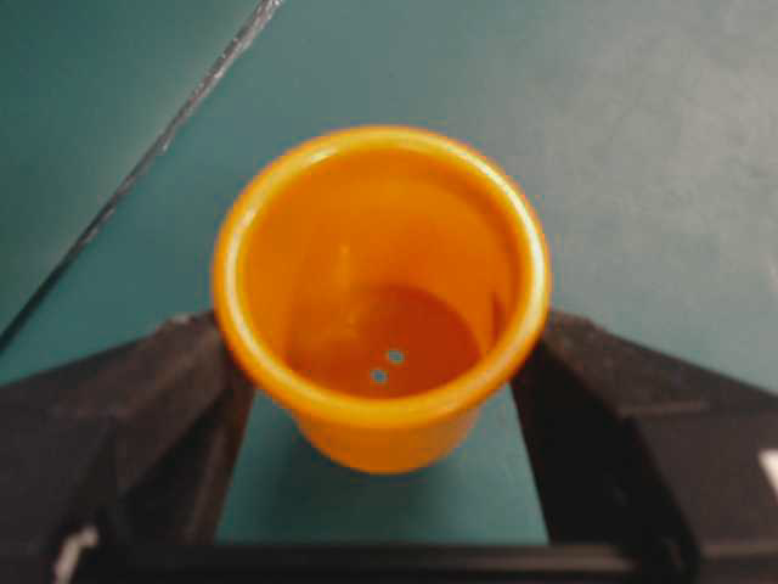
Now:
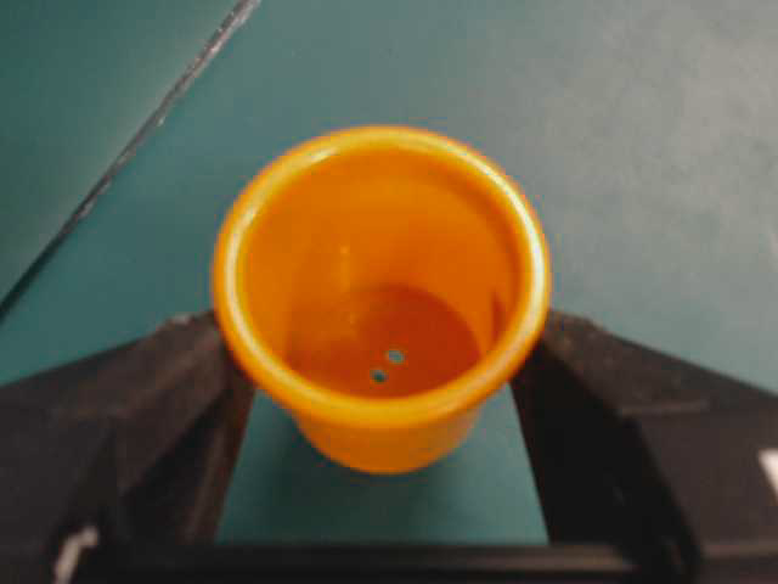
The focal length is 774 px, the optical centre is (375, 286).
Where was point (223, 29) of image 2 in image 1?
[226, 55]
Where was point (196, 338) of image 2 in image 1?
on the gripper
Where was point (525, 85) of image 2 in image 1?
[528, 111]
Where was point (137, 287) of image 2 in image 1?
[145, 307]
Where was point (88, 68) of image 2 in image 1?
[97, 90]
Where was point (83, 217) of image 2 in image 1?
[92, 237]
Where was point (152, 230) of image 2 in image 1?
[160, 250]
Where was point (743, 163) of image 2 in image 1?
[741, 189]
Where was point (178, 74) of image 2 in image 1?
[186, 97]
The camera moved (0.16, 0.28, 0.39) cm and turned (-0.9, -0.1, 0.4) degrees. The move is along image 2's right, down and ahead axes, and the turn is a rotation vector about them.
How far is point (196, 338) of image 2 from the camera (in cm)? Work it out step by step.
Same point in image 1: it moves with the camera, so can't triangulate
Estimated depth ≈ 12.9 cm
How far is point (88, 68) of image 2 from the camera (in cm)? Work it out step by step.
Same point in image 1: (97, 90)
Lens distortion: small
Corrected for the turn = (97, 90) rotated by (0.9, 0.1, -0.4) degrees = (96, 79)
Shift in y = 79 − 68 = 11 px
Pixels from centre = 79 − 286 = -207 px
Depth = (focal length × move down − pixels from centre × move ahead) ÷ shift = (774 × 0.28 − (-207) × 0.39) ÷ 11 = (216.72 − (-80.73)) ÷ 11 = 297.45 ÷ 11 = 27.0 cm
